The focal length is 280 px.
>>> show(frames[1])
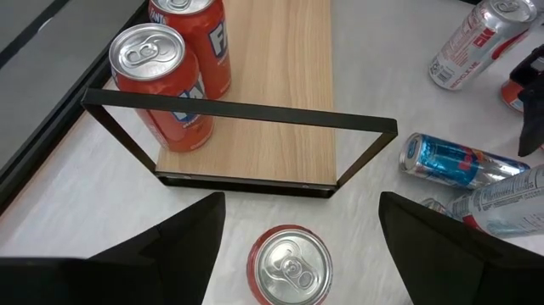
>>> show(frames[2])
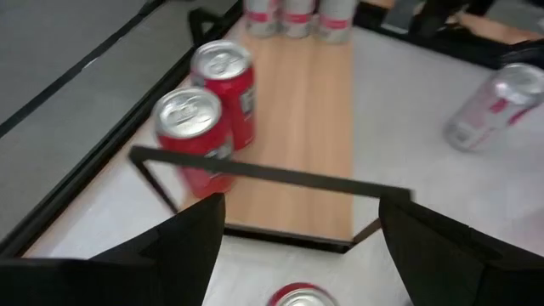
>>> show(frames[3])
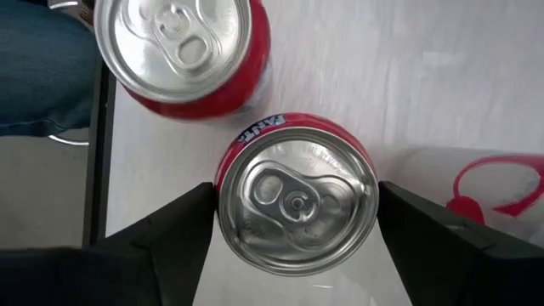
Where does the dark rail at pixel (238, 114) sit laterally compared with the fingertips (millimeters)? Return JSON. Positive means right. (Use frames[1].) {"right_mm": -33}
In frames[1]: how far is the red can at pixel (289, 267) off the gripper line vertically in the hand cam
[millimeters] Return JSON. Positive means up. {"up_mm": -82}
